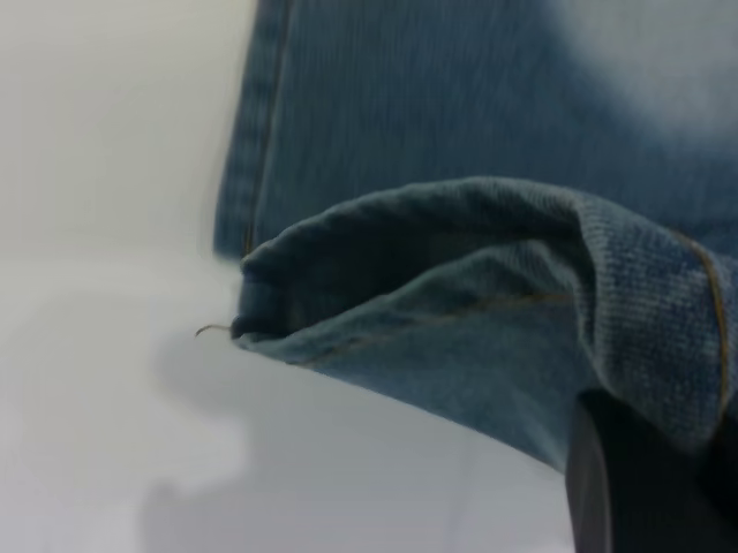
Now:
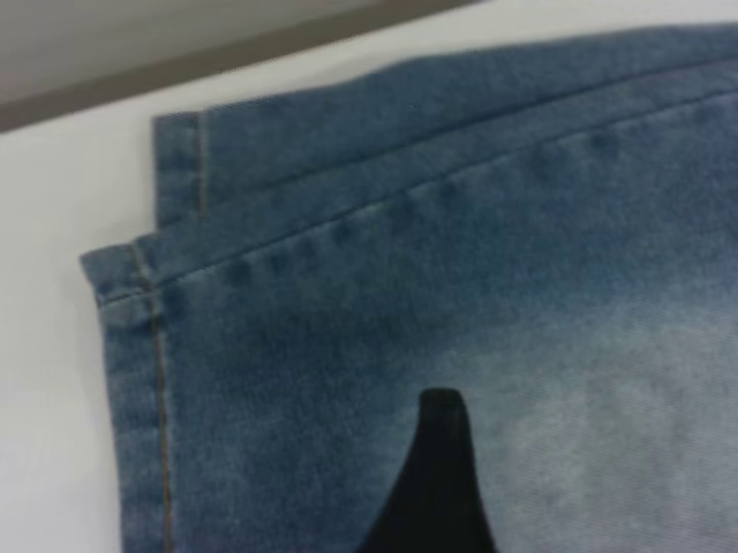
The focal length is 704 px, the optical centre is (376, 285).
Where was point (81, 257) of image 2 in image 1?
out of view
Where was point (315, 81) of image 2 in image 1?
out of view
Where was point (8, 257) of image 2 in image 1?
out of view
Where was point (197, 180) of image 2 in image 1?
out of view
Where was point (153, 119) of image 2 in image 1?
out of view
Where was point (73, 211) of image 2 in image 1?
out of view
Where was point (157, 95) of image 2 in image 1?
out of view
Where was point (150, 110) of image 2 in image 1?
out of view
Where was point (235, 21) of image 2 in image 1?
out of view
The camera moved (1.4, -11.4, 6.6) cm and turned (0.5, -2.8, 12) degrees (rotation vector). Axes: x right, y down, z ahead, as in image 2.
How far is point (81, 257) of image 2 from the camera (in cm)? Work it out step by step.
Same point in image 1: out of view, so can't triangulate
Depth by eye: about 23.5 cm
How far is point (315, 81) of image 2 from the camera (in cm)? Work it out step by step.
Same point in image 1: out of view, so can't triangulate
Depth by eye: about 25.5 cm
